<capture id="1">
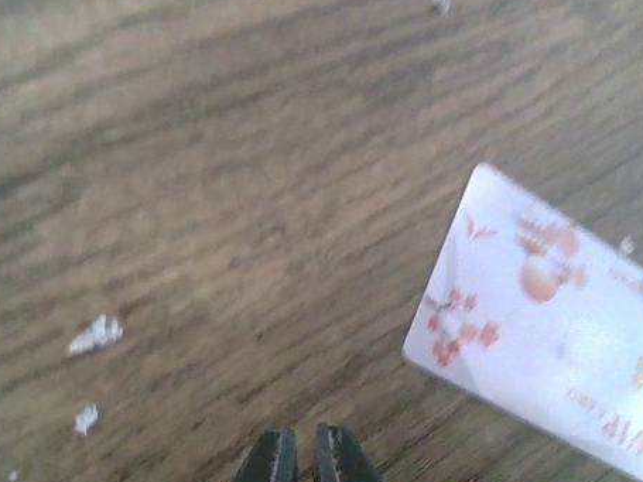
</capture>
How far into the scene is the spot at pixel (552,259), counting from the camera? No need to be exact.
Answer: 15 cm
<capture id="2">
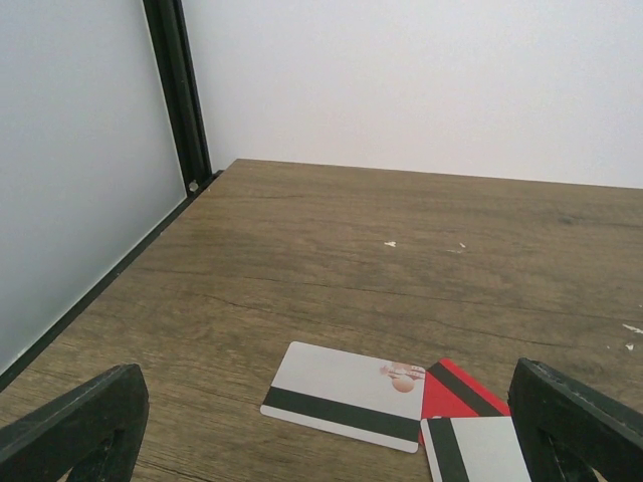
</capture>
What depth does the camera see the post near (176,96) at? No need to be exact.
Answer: 47 cm
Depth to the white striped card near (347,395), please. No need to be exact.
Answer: 22 cm
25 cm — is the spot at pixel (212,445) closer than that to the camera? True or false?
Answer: true
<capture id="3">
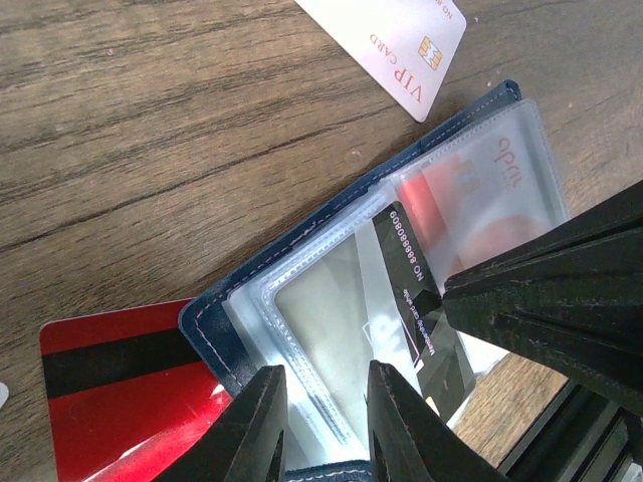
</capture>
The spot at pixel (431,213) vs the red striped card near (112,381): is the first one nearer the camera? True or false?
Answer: false
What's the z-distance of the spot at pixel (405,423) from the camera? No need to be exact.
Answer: 6 cm
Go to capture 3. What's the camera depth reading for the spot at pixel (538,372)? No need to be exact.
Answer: 21 cm
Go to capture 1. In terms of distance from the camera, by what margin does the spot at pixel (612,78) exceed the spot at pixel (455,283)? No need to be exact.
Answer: 3 cm
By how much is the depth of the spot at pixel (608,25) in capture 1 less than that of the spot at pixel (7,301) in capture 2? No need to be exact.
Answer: 13 cm
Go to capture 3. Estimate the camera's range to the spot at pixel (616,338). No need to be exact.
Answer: 11 cm
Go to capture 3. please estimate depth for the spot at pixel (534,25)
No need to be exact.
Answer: 19 cm
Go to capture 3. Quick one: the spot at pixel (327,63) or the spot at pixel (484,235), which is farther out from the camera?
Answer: the spot at pixel (484,235)
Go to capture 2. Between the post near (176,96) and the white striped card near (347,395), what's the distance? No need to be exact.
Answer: 41 cm
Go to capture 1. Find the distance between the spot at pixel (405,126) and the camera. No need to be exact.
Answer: 14 cm
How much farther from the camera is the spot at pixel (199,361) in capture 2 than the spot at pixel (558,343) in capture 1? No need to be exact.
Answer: 10 cm
